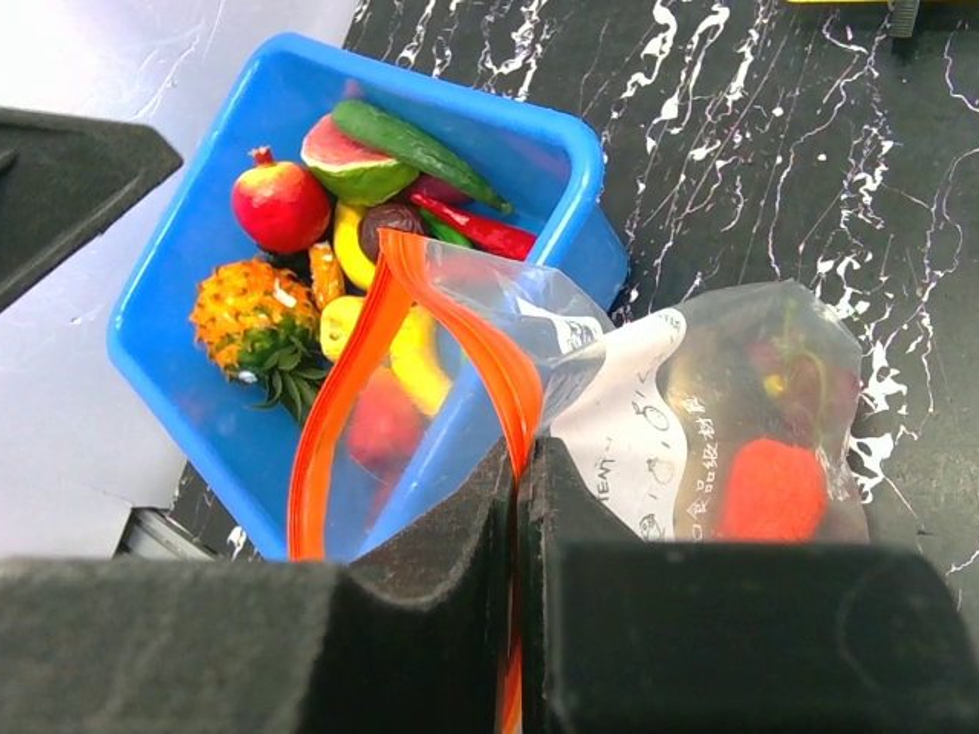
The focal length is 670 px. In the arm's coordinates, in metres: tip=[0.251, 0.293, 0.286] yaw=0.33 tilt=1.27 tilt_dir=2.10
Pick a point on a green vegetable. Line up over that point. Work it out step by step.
Green vegetable: pixel (361, 121)
Where the gripper would land: (794, 539)
Offset right in the picture: about -0.250 m
Offset up in the picture: about 0.311 m
Picture right, in the arm's axes = (cos(yaw), sin(yaw)) = (cos(0.33), sin(0.33)) = (0.946, 0.324)
Picture up, in the arm's axes = (-sin(yaw), cos(yaw)) = (-0.324, 0.946)
Move = offset right * picture right + offset up * picture up = -0.250 * (0.946, 0.324) + 0.311 * (-0.324, 0.946) = (-0.337, 0.213) m
Target = tip + move = (0.251, 0.293) + (-0.337, 0.213) = (-0.086, 0.506) m
Distance to move = sqrt((-0.337)^2 + 0.213^2) = 0.399 m
Lined up already (within 0.02 m)? 0.399 >= 0.02, so no
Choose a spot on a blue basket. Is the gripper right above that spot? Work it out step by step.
Blue basket: pixel (523, 144)
Where the gripper would land: (794, 539)
Offset right in the picture: about -0.100 m
Offset up in the picture: about 0.223 m
Picture right, in the arm's axes = (cos(yaw), sin(yaw)) = (cos(0.33), sin(0.33)) = (0.946, 0.324)
Picture up, in the arm's axes = (-sin(yaw), cos(yaw)) = (-0.324, 0.946)
Move = offset right * picture right + offset up * picture up = -0.100 * (0.946, 0.324) + 0.223 * (-0.324, 0.946) = (-0.167, 0.179) m
Target = tip + move = (0.251, 0.293) + (-0.167, 0.179) = (0.084, 0.472) m
Distance to move = sqrt((-0.167)^2 + 0.179^2) = 0.245 m
Lined up (within 0.02 m)? 0.245 >= 0.02, so no
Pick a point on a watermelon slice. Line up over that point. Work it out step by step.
Watermelon slice: pixel (357, 172)
Where the gripper would land: (794, 539)
Offset right in the picture: about -0.267 m
Offset up in the picture: about 0.282 m
Picture right, in the arm's axes = (cos(yaw), sin(yaw)) = (cos(0.33), sin(0.33)) = (0.946, 0.324)
Picture up, in the arm's axes = (-sin(yaw), cos(yaw)) = (-0.324, 0.946)
Move = offset right * picture right + offset up * picture up = -0.267 * (0.946, 0.324) + 0.282 * (-0.324, 0.946) = (-0.344, 0.180) m
Target = tip + move = (0.251, 0.293) + (-0.344, 0.180) = (-0.093, 0.473) m
Distance to move = sqrt((-0.344)^2 + 0.180^2) = 0.388 m
Lined up already (within 0.02 m)? 0.388 >= 0.02, so no
